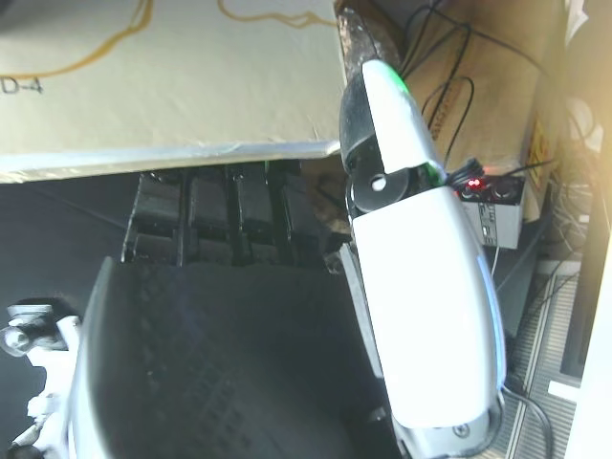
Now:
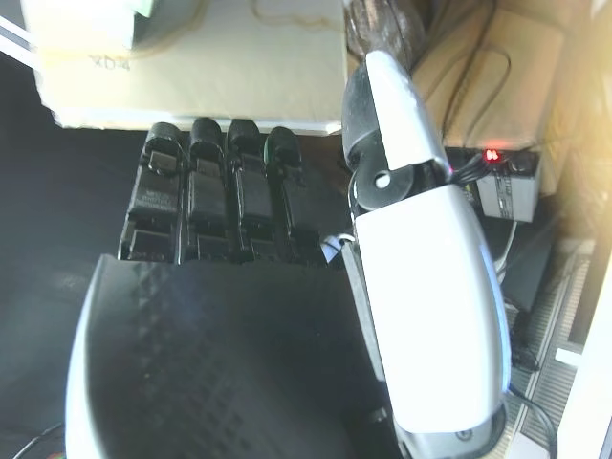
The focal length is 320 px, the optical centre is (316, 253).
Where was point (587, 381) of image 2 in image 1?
[587, 421]
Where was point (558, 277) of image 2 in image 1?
[540, 299]
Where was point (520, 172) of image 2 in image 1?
[504, 198]
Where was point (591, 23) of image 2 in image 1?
[565, 49]
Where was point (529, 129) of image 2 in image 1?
[511, 154]
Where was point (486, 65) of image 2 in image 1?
[463, 90]
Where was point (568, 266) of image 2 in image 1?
[549, 287]
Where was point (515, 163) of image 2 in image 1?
[499, 188]
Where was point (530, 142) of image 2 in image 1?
[513, 167]
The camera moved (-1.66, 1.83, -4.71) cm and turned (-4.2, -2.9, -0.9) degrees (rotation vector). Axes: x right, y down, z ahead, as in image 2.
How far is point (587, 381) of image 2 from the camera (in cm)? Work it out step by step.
In image 1: (587, 421)
Lens distortion: too large to triangulate
Estimated depth ≈ 50.5 cm
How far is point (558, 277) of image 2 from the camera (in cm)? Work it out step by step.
In image 1: (540, 299)
Lens distortion: too large to triangulate
Estimated depth ≈ 198.4 cm
